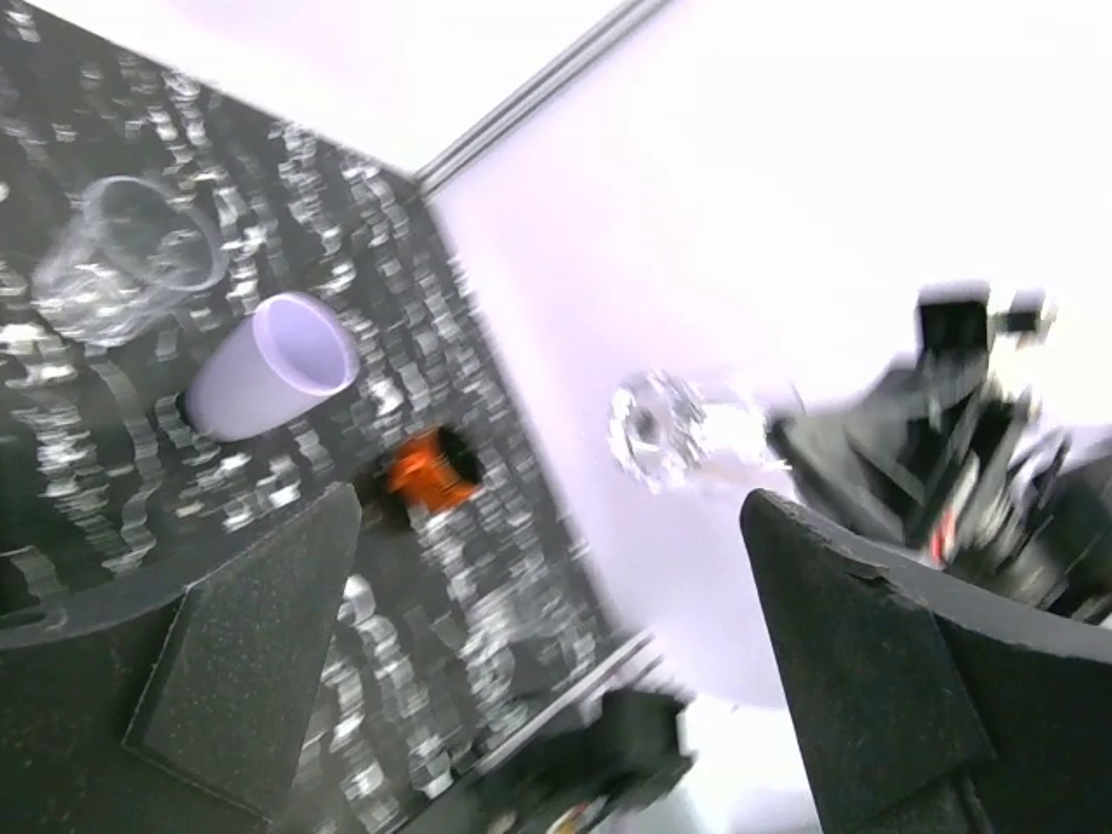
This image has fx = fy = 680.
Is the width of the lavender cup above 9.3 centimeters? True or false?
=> False.
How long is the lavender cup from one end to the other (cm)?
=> About 12.6 centimeters.
